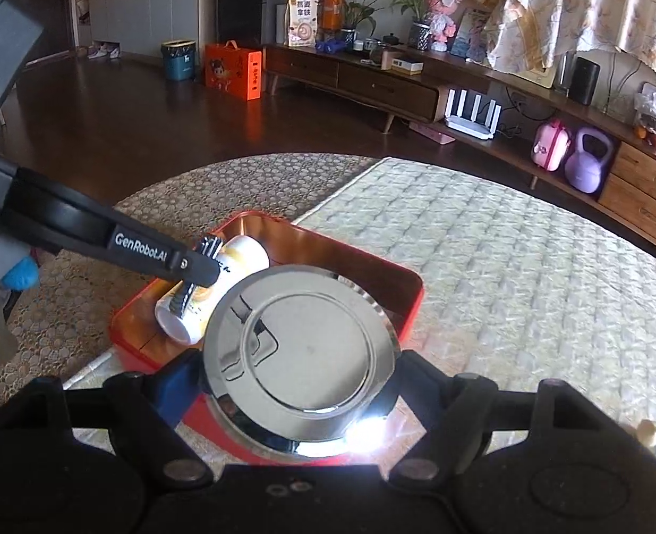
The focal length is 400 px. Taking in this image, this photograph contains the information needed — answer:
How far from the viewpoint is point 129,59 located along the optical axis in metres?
3.19

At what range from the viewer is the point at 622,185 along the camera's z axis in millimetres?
1245

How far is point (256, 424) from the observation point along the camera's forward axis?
11.1cm

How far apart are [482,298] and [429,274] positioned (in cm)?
6.4

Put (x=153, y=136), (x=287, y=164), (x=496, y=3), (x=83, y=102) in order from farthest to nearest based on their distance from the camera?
(x=83, y=102), (x=153, y=136), (x=496, y=3), (x=287, y=164)

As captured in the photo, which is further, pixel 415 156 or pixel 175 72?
pixel 175 72

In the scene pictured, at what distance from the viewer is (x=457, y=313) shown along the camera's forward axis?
378 mm

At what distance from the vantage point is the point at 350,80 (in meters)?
1.88

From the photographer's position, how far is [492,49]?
1.53 m

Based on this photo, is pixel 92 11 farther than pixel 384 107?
Yes

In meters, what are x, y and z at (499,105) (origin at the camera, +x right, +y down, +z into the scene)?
(0.850, -0.782, 1.699)

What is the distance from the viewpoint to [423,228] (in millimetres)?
482

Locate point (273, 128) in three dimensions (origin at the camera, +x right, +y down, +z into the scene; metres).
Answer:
(-0.270, -0.702, 1.922)

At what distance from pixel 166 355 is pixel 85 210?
0.712 feet

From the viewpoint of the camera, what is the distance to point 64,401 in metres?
0.07

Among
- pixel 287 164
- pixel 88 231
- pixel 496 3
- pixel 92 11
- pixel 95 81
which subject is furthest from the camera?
pixel 92 11

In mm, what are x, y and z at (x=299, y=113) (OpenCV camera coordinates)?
(-150, -854, 2093)

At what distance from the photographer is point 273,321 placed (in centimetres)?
12.6

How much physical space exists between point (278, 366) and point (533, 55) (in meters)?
1.88

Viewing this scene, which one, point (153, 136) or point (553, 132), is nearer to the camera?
point (553, 132)

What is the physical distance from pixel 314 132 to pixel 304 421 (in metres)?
1.95

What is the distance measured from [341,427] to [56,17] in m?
5.62

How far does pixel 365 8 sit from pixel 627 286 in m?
2.11
